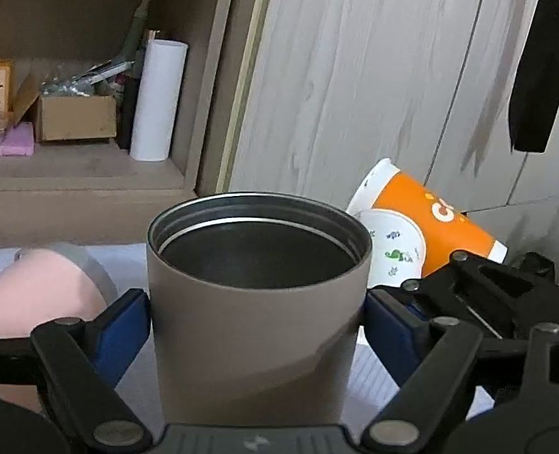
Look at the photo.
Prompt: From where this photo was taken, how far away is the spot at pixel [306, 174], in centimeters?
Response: roughly 66.7 cm

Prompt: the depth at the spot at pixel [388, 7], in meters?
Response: roughly 0.581 m

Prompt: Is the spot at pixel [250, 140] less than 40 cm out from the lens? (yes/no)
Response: no

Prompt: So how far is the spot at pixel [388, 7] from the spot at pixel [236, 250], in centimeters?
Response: roughly 53.9 cm

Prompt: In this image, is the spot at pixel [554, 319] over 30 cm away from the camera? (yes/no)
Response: no

